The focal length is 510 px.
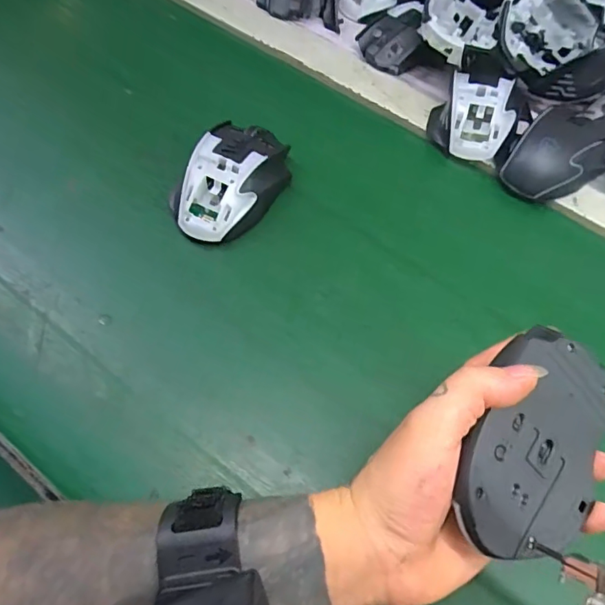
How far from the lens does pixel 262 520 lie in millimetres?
237

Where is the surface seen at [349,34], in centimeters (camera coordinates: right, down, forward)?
(4.9, -27.7, 52.9)

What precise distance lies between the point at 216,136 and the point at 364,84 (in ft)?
0.564

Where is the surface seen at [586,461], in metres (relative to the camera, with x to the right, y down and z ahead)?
(0.138, 0.077, 0.248)

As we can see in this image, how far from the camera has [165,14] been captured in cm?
52.1

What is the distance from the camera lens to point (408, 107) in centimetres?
47.4

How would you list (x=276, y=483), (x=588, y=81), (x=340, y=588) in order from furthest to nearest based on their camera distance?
(x=588, y=81), (x=276, y=483), (x=340, y=588)

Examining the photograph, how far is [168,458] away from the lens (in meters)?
0.323

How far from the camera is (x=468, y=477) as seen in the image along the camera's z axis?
22.1cm

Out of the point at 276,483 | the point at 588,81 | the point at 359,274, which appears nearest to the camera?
the point at 276,483

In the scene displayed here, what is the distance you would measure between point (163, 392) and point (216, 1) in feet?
1.381

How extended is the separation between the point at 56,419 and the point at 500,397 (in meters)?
0.272

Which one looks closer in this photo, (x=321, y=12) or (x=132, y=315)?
(x=132, y=315)

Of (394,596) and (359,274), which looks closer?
(394,596)

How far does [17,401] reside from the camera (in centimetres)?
33.5

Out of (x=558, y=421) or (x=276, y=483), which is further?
(x=276, y=483)

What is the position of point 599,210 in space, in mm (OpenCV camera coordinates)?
(249, -77, 428)

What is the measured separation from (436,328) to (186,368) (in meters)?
0.179

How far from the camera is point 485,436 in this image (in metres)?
0.228

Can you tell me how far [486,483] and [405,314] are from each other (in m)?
0.165

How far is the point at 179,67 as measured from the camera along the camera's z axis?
49.1 centimetres

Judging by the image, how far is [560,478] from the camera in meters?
0.242

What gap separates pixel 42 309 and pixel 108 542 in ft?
0.649
